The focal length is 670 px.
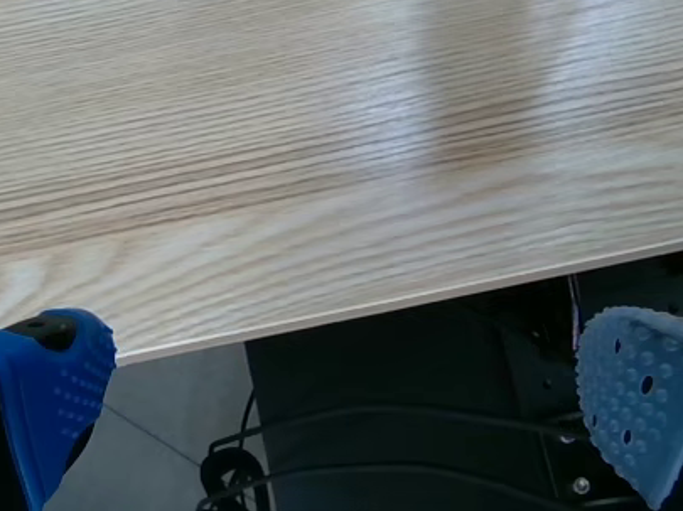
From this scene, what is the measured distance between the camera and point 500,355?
41.6cm

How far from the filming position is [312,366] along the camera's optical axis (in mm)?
410

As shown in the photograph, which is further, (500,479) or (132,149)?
(500,479)

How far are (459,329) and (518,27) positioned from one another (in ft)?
0.766

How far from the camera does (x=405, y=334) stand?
417 millimetres

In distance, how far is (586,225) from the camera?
20.3cm

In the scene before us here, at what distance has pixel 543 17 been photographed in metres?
0.220

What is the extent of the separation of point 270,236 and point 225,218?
1.5 centimetres

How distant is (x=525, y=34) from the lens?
0.218m

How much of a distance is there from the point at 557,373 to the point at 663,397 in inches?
13.05

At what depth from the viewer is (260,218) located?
197 millimetres

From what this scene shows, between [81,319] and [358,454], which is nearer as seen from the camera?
[81,319]

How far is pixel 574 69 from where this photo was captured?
0.708 feet

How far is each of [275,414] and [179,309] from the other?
0.230 meters

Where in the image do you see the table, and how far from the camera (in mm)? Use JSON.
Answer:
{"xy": [257, 93], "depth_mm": 207}

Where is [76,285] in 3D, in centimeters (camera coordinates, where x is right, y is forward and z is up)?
(-7.7, 18.8, -0.9)

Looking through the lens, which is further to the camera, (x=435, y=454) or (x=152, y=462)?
(x=152, y=462)

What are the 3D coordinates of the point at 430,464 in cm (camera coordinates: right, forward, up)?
(5.3, 39.5, -12.6)
